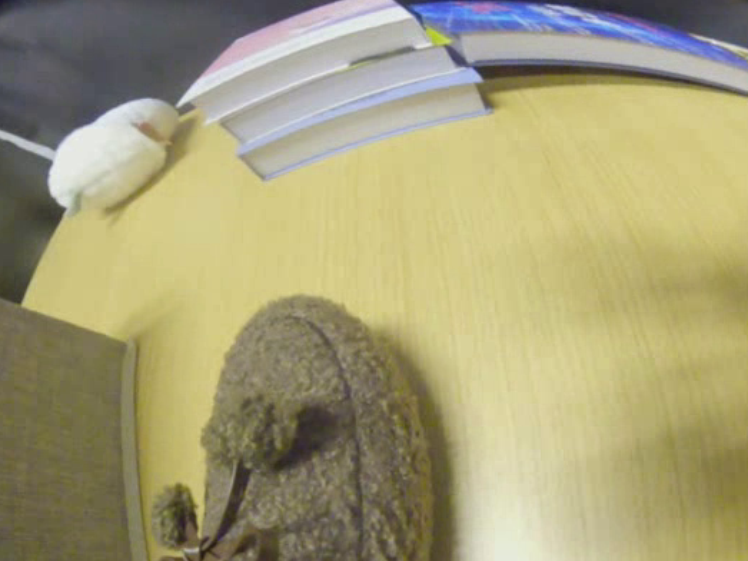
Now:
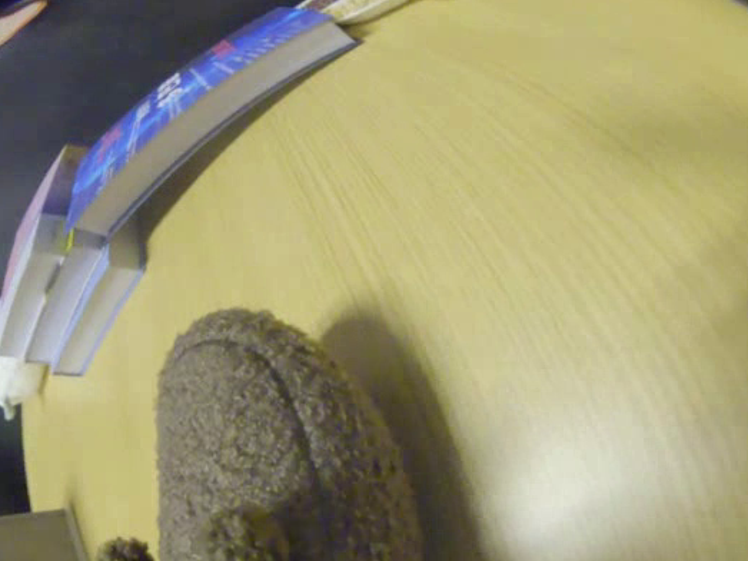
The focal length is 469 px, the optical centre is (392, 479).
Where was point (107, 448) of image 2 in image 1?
[318, 269]
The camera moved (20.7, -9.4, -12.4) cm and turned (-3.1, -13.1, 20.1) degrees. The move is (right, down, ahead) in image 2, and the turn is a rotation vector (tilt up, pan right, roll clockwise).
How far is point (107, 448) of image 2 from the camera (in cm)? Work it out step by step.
Same point in image 1: (318, 269)
Lens distortion: too large to triangulate
Estimated depth: about 34.2 cm
